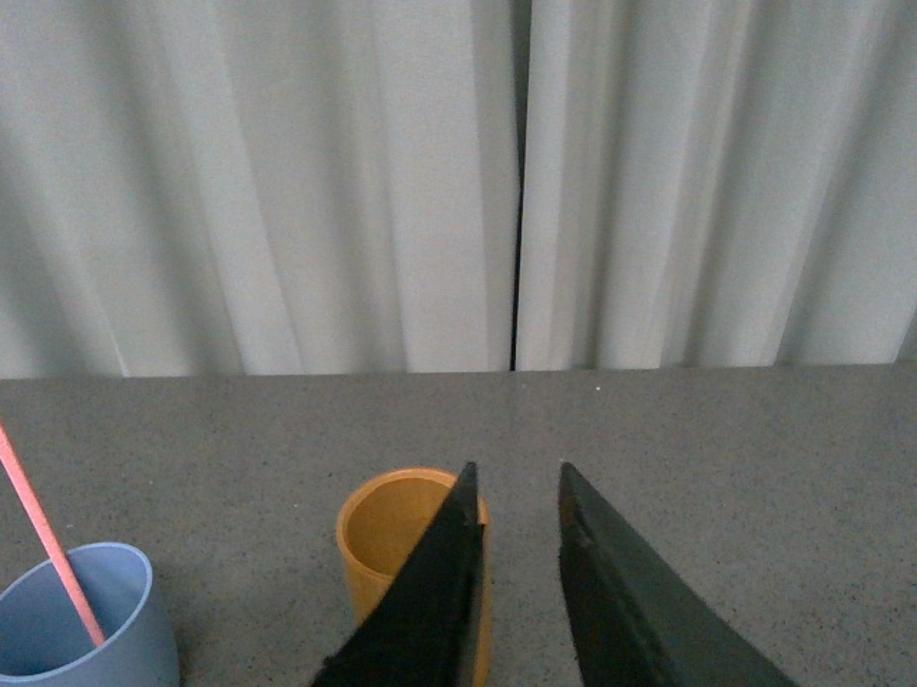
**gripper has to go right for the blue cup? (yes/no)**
no

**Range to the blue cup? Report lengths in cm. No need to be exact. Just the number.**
31

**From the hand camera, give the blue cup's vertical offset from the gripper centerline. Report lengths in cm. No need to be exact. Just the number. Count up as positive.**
-23

